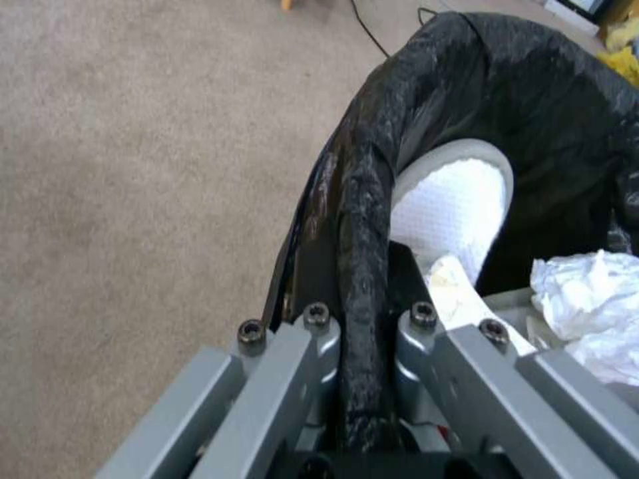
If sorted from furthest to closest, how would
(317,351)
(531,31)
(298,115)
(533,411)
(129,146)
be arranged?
(298,115)
(129,146)
(531,31)
(317,351)
(533,411)

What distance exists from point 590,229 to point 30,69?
2.794 ft

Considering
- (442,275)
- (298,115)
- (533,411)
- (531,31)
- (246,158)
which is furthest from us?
(298,115)

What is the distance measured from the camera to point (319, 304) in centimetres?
9.4

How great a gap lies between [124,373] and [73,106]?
41.5cm

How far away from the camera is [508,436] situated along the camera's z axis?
0.209 ft

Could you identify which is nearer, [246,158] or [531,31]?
[531,31]

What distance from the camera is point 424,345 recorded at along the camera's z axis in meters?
0.088

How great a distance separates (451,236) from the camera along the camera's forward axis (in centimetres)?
19.0

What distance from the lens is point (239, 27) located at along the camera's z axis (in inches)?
36.92

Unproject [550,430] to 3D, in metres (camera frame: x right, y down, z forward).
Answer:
(0.042, 0.027, 0.060)

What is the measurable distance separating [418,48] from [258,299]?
0.449m

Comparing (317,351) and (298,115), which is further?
(298,115)

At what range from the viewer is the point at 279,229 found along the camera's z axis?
2.031 ft

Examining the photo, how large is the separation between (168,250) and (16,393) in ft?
0.722

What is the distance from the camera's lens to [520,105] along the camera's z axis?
16.1 centimetres

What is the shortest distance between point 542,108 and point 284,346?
16.1 centimetres

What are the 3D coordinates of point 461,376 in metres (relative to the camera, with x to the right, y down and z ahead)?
(0.033, 0.025, 0.077)

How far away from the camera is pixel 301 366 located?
77mm

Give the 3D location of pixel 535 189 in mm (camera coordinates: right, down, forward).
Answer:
(131, -20, 200)

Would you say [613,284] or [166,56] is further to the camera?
[166,56]

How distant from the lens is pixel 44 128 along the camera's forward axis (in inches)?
21.91

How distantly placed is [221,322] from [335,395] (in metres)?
0.438
